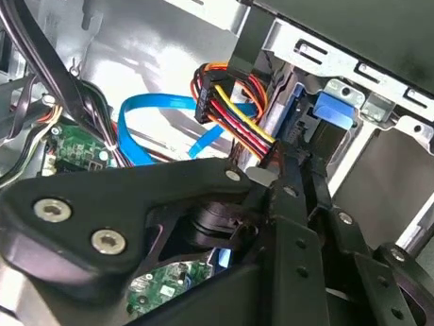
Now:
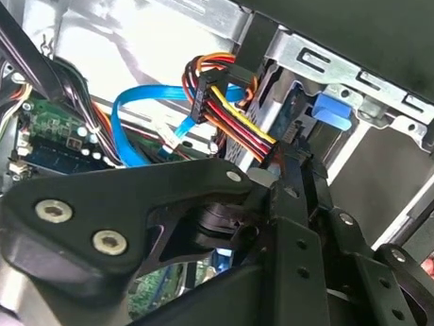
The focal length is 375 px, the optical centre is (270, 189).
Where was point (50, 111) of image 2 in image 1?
[76, 136]
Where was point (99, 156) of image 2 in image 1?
hidden
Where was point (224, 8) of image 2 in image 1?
[222, 1]
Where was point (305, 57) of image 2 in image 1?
[301, 48]
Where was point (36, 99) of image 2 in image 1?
[64, 125]
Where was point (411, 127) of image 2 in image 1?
[417, 128]
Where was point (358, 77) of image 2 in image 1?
[357, 70]
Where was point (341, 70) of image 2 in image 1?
[338, 62]
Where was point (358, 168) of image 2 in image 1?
[373, 193]
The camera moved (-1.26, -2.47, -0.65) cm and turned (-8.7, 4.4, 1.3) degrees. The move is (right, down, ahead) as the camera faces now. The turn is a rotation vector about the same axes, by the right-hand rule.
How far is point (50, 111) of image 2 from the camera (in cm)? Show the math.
Same point in image 1: (76, 136)
Lens distortion: small
Without the rotation = (76, 136) rotated by (8.7, -4.4, -1.3) degrees = (28, 77)
Parallax in y = 77 − 111 = -34 px
Pixels from centre = 77 − 189 = -112 px
Depth = (focal length × move down − pixels from centre × move ahead) / parallax = (375 × (-2.47) − (-112) × (-0.65)) / (-34) = (-926.25 − 72.8) / (-34) = -999.05 / (-34) = 29.4 cm
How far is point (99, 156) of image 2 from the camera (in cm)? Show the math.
Same point in image 1: hidden, so can't triangulate
Depth ≈ 31.2 cm
